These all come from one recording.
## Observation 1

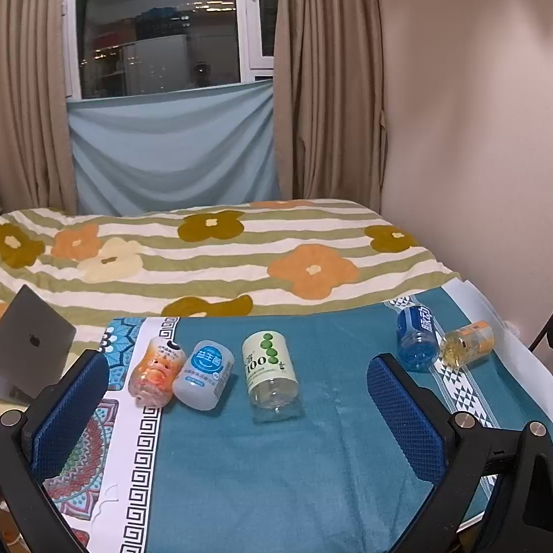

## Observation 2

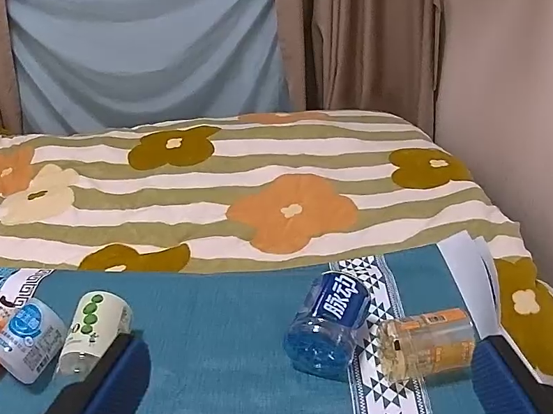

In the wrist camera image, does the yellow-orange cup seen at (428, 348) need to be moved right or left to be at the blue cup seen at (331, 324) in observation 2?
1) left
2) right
1

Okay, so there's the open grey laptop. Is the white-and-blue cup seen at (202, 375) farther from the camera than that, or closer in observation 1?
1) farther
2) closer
2

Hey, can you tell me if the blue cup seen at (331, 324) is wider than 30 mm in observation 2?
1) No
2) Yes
2

